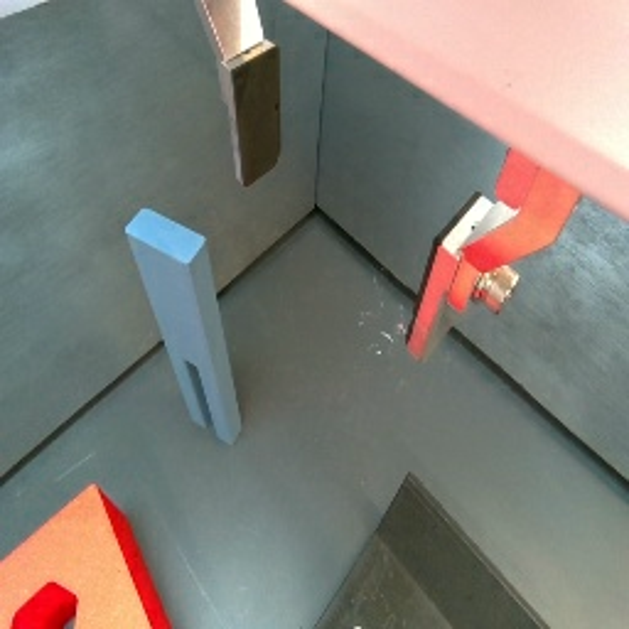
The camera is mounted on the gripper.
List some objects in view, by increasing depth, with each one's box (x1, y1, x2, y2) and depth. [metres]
blue rectangular block: [125, 209, 241, 442], 0.184 m
orange block with hole: [0, 486, 170, 629], 0.214 m
black plastic tray: [317, 474, 548, 629], 0.244 m

